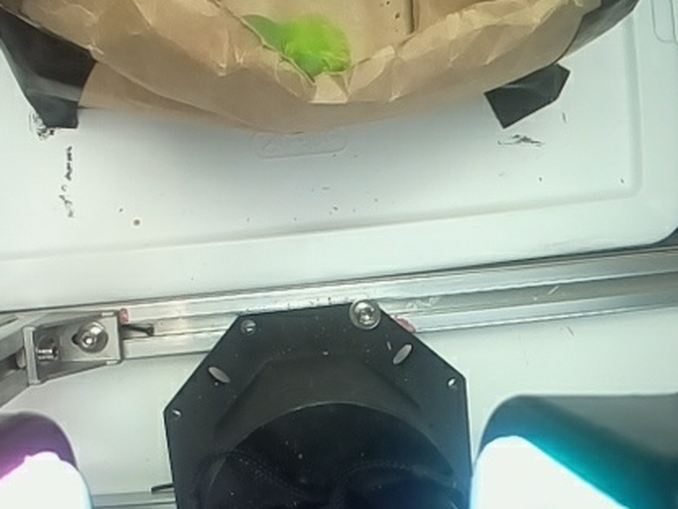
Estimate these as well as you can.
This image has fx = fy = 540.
* **the rail at x=418, y=301 ↔ the tray at x=304, y=195 distance:** 0.079 metres
* **the rail at x=418, y=301 distance from viewpoint:** 0.281 metres
* **the tray at x=304, y=195 range from camera:** 0.278 metres
* **range to the surface at x=654, y=330:** 0.297 metres
* **viewer distance to the surface at x=618, y=91:** 0.301 metres
* **nearer of the surface at x=434, y=160 and the surface at x=49, y=353:** the surface at x=49, y=353
